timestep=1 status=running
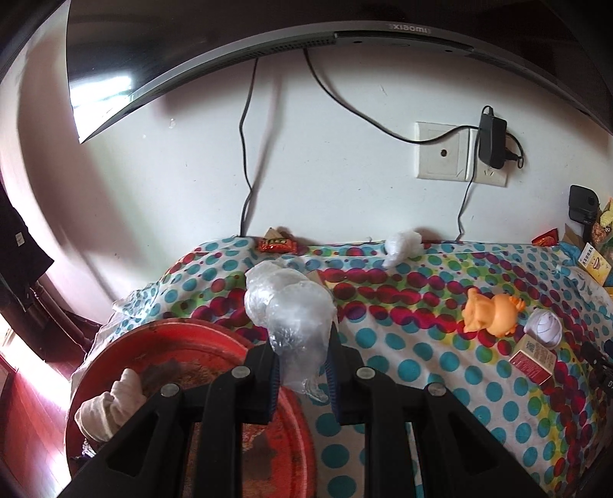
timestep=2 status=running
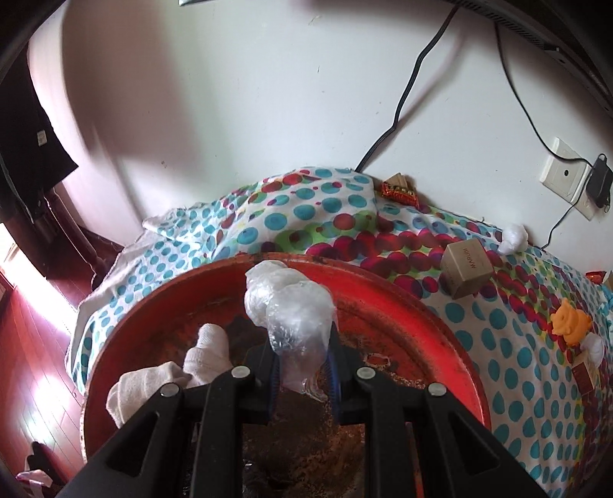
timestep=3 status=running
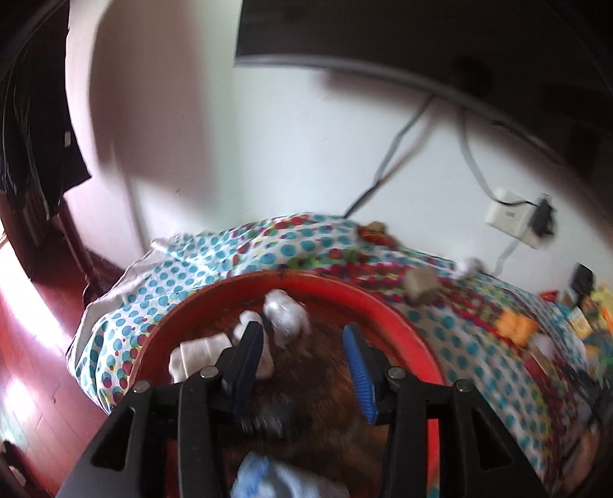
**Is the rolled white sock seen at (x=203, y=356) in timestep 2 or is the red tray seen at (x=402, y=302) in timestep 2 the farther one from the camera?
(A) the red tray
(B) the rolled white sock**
A

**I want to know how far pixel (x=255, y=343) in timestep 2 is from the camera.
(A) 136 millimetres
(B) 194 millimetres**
B

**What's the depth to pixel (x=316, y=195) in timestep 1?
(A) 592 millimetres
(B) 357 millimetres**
B

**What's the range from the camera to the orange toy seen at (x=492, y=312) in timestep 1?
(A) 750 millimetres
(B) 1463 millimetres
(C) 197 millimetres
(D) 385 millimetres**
C

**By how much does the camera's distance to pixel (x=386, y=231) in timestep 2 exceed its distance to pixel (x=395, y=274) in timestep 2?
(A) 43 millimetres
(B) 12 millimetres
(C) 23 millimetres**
A

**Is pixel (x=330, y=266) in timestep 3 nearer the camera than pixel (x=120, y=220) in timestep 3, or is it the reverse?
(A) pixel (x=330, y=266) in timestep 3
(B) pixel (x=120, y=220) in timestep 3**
A

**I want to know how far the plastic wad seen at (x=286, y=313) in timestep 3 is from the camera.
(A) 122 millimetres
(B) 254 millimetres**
B

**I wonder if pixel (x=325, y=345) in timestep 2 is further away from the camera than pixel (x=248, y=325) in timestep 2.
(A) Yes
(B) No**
B

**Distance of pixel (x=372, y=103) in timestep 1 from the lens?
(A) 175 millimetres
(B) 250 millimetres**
B

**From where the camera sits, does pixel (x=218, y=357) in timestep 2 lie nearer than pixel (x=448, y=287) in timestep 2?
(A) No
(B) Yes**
B

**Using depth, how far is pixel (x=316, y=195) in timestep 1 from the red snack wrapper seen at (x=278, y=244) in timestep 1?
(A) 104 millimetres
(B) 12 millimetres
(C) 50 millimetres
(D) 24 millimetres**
A

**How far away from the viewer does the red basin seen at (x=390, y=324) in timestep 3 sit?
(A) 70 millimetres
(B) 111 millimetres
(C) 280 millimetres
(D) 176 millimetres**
C

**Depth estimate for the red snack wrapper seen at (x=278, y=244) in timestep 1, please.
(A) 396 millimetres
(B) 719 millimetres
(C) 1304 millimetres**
A

